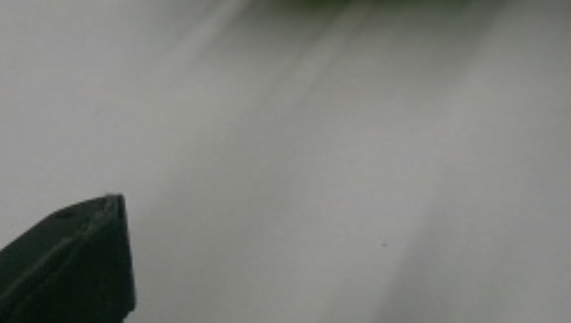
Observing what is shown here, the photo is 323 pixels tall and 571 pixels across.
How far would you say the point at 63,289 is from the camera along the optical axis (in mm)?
71

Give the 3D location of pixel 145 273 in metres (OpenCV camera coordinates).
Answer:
(-0.046, 0.037, 0.170)

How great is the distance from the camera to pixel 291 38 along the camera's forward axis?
0.232m

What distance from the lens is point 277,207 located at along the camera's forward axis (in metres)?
0.183

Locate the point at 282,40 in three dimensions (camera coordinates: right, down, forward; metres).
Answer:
(-0.001, -0.054, 0.231)

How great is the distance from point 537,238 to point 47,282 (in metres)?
0.163

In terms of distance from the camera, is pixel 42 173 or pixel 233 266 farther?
pixel 42 173

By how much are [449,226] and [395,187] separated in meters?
0.024

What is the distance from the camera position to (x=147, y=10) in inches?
9.56

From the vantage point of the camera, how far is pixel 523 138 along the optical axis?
0.656ft

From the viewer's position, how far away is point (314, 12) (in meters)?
0.242

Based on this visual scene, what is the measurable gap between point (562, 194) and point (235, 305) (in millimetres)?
129

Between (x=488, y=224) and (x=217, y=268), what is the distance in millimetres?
98

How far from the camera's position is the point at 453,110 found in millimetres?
208

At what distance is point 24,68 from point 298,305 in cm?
15.4

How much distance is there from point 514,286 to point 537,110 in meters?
0.084

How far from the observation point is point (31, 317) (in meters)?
0.065

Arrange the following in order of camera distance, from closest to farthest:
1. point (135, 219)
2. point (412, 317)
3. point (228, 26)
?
point (412, 317) → point (135, 219) → point (228, 26)

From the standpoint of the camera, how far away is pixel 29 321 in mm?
64

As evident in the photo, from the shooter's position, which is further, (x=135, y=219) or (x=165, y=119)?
(x=165, y=119)

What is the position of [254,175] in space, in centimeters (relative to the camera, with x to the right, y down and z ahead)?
(-1.1, 0.5, 19.1)

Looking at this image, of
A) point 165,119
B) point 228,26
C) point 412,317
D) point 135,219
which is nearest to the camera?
point 412,317
